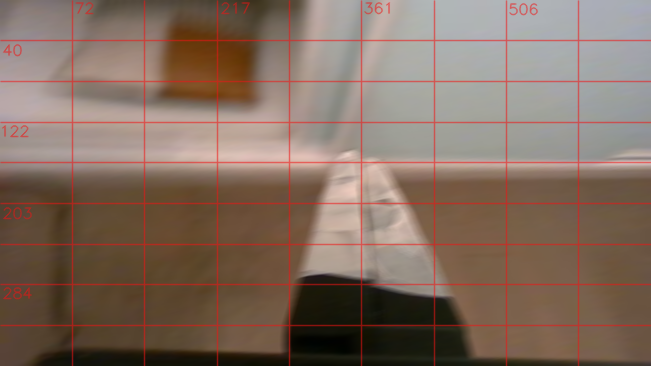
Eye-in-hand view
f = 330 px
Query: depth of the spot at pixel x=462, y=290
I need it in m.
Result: 0.850
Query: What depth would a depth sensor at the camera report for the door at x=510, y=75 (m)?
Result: 0.606
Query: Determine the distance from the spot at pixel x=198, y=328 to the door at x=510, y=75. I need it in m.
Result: 0.813
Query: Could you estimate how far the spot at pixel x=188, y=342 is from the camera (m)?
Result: 0.699
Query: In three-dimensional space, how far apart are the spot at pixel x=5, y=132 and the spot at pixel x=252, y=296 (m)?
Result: 0.690
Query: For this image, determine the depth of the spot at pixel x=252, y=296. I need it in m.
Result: 0.757
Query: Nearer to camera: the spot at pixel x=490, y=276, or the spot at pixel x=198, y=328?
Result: spot at pixel x=198, y=328
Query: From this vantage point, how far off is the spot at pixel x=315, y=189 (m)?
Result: 0.896
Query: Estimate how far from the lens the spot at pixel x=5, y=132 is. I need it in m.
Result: 0.767
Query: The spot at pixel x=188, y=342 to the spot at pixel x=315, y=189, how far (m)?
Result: 0.460
